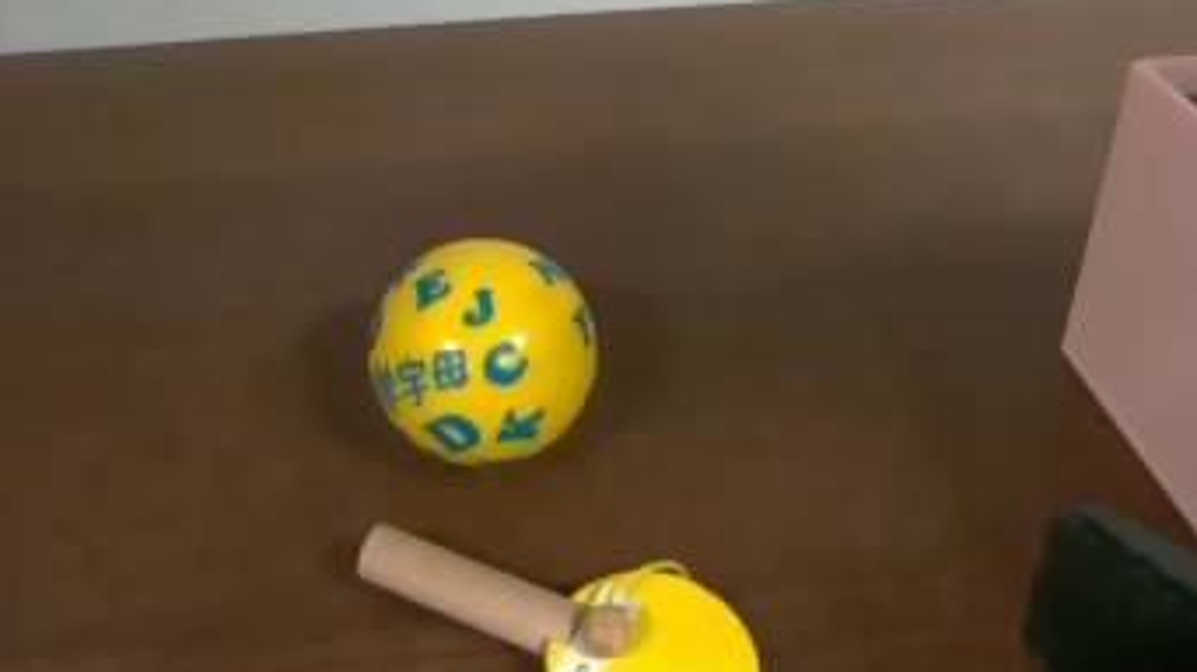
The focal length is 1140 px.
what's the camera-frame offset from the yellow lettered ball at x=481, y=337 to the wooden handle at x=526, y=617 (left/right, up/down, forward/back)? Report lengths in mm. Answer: right by 12; down by 64; back by 27
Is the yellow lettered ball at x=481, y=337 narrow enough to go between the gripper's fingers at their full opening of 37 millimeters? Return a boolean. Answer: False
